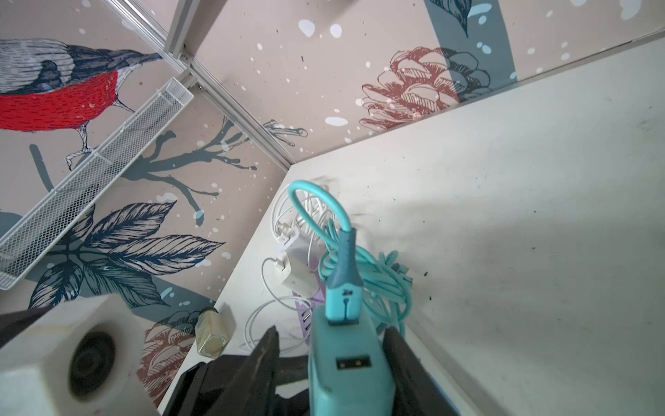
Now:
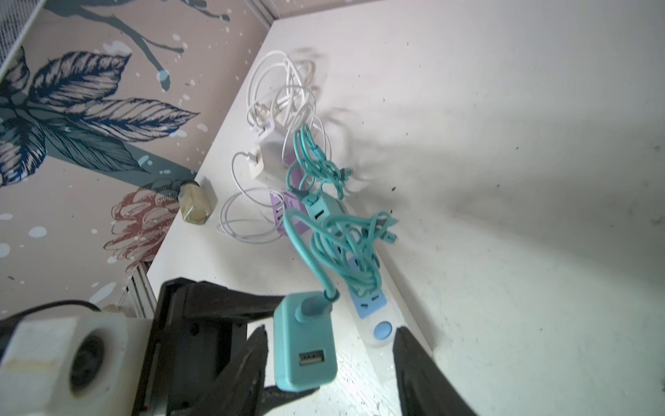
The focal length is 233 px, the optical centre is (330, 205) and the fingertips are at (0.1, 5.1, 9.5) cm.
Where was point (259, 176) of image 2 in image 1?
[286, 281]
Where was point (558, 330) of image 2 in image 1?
out of view
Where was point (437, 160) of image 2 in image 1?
[460, 237]
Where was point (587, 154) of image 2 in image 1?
[605, 202]
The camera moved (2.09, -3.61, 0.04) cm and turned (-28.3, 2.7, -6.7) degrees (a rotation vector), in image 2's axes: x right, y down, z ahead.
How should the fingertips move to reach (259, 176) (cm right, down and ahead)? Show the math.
Match in image 1: (286, 281)
Lens distortion: small, but non-square pixels can throw off triangulation
Depth ≈ 31.3 cm
Right of the camera ≈ -9.5 cm
Down from the camera ≈ -3.6 cm
From the fingertips = (right, down, depth) − fingertips = (-9.5, -3.6, 31.3) − (0.1, 5.1, 9.5) = (-9.6, -8.7, 21.8) cm
Is that point where the fingertips would close? no
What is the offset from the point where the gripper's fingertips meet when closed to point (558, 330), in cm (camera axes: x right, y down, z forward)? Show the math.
Match in image 1: out of view, so can't triangulate
Depth ≈ 18.3 cm
Right of the camera ≈ 17.9 cm
Down from the camera ≈ 9.2 cm
From the fingertips = (right, down, depth) − fingertips = (17.9, 9.2, 18.3) − (0.1, 5.1, 9.5) = (17.8, 4.1, 8.8) cm
Is that point where the fingertips would close? no
